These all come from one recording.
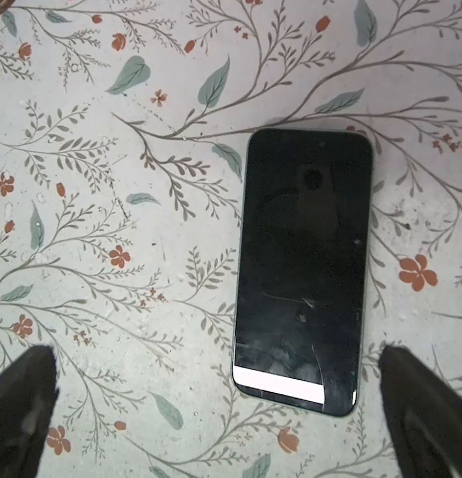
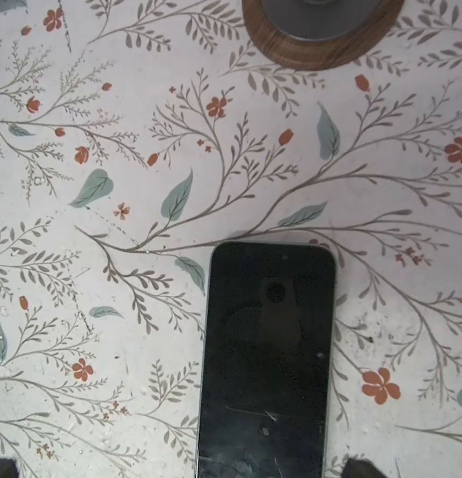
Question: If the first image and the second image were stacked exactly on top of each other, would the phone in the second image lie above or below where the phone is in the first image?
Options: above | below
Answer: below

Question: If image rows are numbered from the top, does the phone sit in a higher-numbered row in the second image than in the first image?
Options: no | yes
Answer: yes

